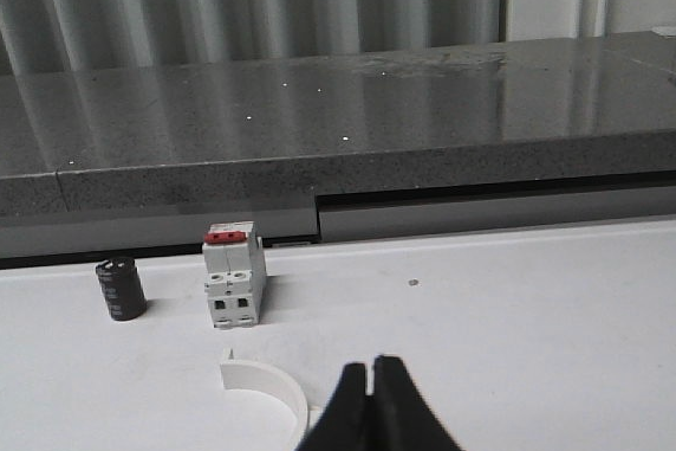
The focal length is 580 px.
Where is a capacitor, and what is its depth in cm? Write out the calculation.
Position in the image: (118, 274)
Edges: (113, 258), (130, 319)
Size in the image = √((130 − 113)² + (319 − 258)²) = 63 px
Physical size ≈ 5.3 cm
Depth = focal length × physical size ÷ size in the image = 580 × 5.3 ÷ 63 = 48.8 cm
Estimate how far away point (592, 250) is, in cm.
54.7
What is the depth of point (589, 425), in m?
0.352
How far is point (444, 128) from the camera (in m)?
0.595
